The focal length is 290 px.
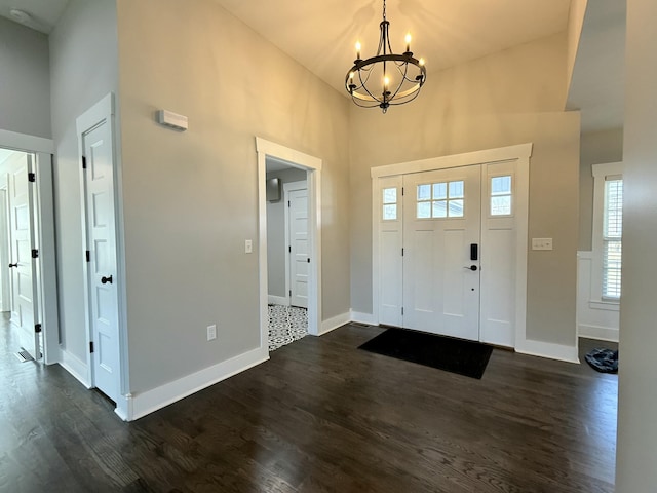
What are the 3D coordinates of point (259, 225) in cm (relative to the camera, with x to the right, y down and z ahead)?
(-73, -22, 308)

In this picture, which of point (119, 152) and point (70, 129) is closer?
point (119, 152)

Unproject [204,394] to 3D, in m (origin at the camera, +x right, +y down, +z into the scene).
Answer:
(-1.04, 1.25, 2.47)

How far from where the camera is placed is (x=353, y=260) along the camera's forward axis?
4.53 meters

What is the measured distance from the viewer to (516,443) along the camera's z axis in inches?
74.1

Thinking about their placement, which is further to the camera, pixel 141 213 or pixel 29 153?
pixel 29 153

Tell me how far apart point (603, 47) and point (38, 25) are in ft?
16.0

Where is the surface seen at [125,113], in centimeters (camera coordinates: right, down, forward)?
(-144, -95, 209)

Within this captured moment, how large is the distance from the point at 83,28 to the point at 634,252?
376 cm

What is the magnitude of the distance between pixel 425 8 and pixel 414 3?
0.46 feet

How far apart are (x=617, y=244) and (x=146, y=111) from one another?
5.23 metres

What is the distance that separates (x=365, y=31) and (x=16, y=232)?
4.69 metres

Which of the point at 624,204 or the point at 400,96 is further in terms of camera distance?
the point at 400,96

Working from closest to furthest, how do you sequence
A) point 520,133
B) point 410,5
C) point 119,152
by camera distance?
point 119,152
point 410,5
point 520,133

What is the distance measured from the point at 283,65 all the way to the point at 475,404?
3.88 metres

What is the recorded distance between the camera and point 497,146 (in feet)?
11.1

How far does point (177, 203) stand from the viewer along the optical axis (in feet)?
7.82

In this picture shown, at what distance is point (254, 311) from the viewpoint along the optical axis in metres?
3.04

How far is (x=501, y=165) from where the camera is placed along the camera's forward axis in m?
3.37

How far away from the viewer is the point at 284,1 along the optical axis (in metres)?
2.61

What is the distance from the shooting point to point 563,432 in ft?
6.46

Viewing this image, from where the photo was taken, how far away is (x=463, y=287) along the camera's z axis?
3.67 m

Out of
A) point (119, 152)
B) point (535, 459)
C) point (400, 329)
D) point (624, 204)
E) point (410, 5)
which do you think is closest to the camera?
point (624, 204)
